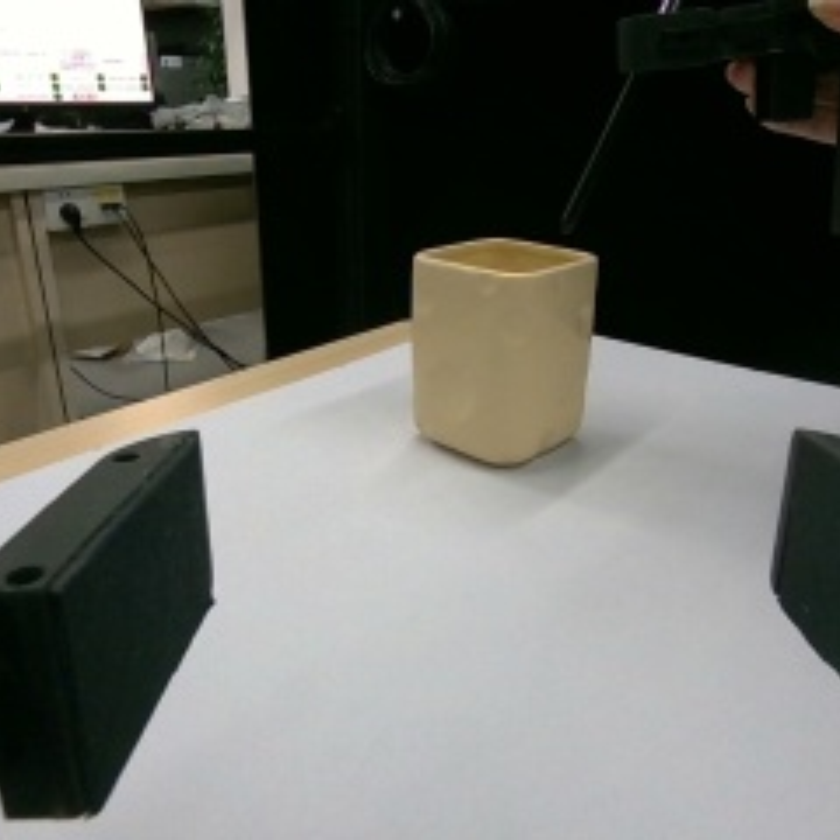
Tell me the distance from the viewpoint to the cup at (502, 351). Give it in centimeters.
Roughly 38.9 centimeters

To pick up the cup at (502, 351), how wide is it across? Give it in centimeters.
Roughly 9.8 centimeters

